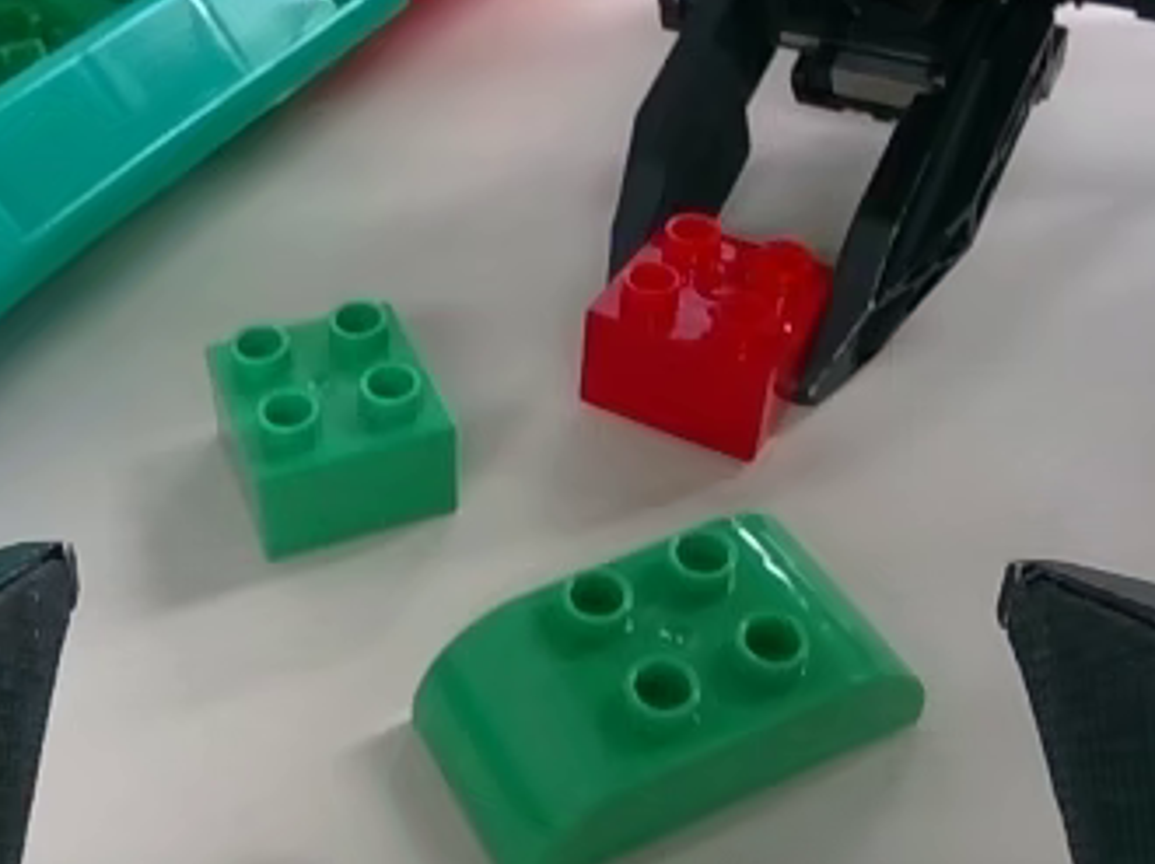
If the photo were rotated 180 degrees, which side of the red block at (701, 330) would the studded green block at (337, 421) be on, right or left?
right
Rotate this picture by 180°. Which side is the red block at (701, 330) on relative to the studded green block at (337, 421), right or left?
left
